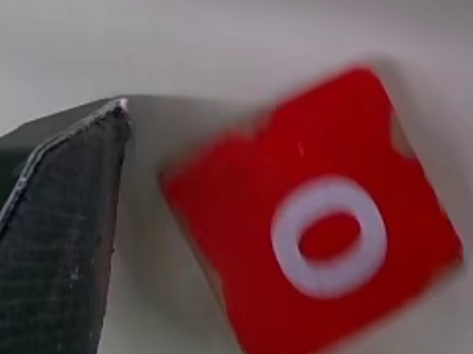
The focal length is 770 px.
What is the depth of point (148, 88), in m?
0.102
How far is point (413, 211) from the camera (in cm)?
9.9
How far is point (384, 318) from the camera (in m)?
0.096
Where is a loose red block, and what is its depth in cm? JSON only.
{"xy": [312, 244], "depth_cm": 9.6}
